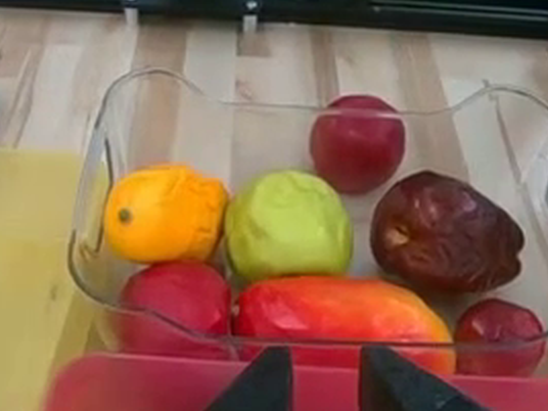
I need the actual distance from the point at <457, 209> to the point at <546, 70>, not the on-screen one. Use centimetres. Reply in plain English. -> A straight line from the point at <457, 209> to the point at <546, 70> would be 29.9 centimeters long.
Estimate the distance between the camera and the point at <504, 320>. Use centimetres. Reply in plain English. -> Along the camera's viewing axis, the point at <504, 320> is 35.2 centimeters out.
I'd like to know the distance between the point at <534, 393> and the point at <19, 246>. Use centimetres. Reply in plain English. -> Measured point to point, the point at <534, 393> and the point at <19, 246> are 31.0 centimeters apart.
Quick check: how far is the point at <504, 320> from the point at <334, 201>? Use centimetres. Reply in plain English. -> Measured point to point, the point at <504, 320> and the point at <334, 201> are 11.3 centimeters apart.
